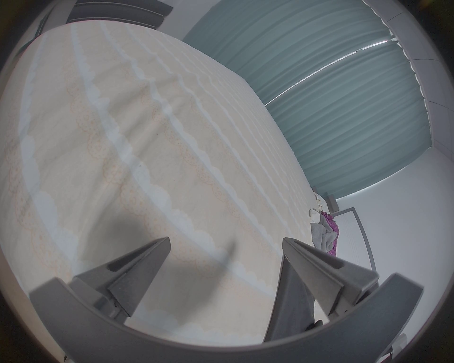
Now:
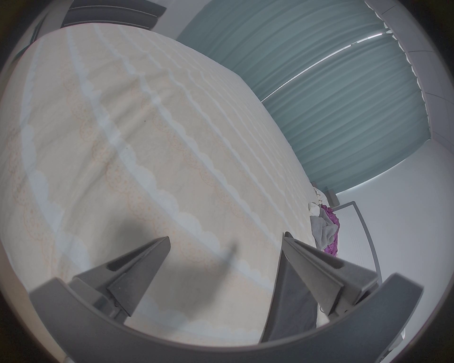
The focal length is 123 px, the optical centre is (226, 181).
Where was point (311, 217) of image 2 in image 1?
[312, 224]
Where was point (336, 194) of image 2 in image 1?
[336, 200]
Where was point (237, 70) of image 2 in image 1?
[242, 73]
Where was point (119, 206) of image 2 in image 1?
[136, 229]
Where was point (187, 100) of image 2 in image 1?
[198, 109]
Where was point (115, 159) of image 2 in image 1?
[129, 178]
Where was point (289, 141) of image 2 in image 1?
[291, 145]
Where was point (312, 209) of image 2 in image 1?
[312, 216]
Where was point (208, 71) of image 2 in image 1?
[215, 75]
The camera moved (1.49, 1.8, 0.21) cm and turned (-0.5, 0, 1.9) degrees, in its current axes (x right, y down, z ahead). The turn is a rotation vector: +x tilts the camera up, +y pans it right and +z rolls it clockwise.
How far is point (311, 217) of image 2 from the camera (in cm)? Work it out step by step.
Same point in image 1: (312, 224)
Lens distortion: too large to triangulate
Depth by eye ≈ 48.8 cm
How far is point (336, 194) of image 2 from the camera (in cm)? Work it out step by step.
Same point in image 1: (336, 200)
Lens distortion: too large to triangulate
Depth by eye ≈ 147.9 cm
